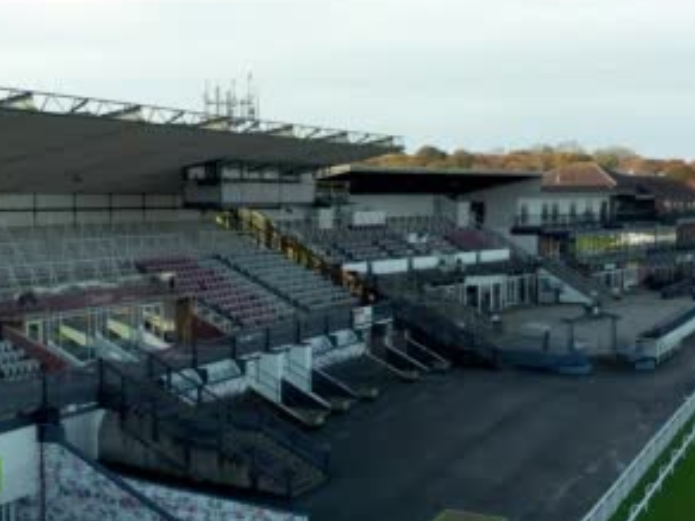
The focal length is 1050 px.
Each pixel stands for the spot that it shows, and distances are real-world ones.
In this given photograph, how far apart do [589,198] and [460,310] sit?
2985 cm

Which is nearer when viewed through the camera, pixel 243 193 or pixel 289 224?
pixel 243 193

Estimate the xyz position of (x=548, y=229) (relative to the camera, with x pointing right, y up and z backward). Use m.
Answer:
(13.04, 1.99, -68.20)

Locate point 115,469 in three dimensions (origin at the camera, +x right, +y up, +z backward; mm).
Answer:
(-5818, -5253, -26182)

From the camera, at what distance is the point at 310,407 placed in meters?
34.9

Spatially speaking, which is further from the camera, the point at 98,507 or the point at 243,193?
the point at 243,193

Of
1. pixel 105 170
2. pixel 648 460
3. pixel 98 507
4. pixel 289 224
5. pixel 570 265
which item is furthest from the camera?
pixel 570 265

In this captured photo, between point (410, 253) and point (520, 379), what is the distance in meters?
15.8

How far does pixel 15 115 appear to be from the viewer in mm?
26780

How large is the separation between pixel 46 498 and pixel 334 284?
25.4 meters

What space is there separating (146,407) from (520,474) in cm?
1009

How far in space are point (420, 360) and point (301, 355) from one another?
862 cm

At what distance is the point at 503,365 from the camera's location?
144 ft

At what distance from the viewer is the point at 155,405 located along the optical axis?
26824 mm

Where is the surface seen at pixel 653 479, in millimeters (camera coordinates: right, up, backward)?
(7973, -5712, -27199)

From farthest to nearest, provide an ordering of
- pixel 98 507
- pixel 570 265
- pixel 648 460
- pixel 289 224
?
pixel 570 265 > pixel 289 224 > pixel 648 460 > pixel 98 507

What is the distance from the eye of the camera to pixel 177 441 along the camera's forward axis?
2619cm

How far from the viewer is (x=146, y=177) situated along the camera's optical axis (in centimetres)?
3945

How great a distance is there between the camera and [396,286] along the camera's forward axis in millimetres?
49106

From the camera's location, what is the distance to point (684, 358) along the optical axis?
1851 inches

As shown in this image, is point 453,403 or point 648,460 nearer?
point 648,460

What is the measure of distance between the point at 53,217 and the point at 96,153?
19.0ft

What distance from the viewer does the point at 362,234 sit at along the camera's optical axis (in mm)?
56231
